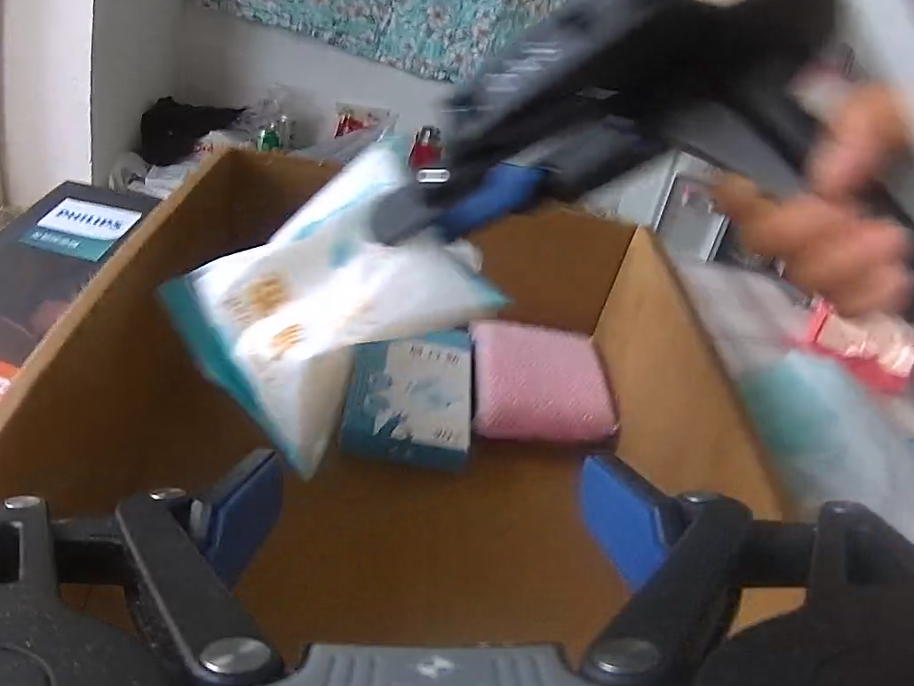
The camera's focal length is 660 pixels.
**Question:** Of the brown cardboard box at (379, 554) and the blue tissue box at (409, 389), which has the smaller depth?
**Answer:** The brown cardboard box.

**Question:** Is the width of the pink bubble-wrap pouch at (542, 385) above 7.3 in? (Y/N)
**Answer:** N.

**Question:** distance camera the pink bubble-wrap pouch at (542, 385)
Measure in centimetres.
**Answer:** 39.1 cm.

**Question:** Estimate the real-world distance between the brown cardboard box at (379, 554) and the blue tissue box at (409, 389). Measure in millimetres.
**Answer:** 104 mm.

